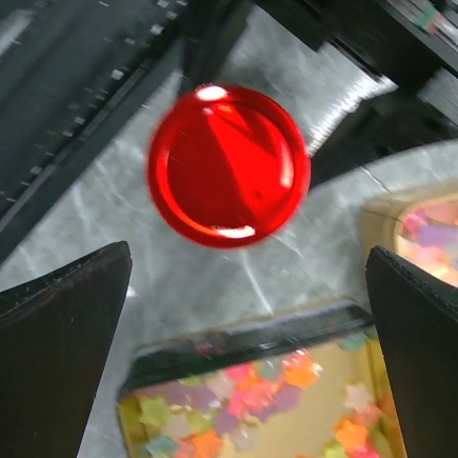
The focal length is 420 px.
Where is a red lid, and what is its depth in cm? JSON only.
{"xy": [229, 168], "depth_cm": 15.7}
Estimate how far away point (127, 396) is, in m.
0.236
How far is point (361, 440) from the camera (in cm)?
30.3
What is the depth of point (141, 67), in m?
0.269
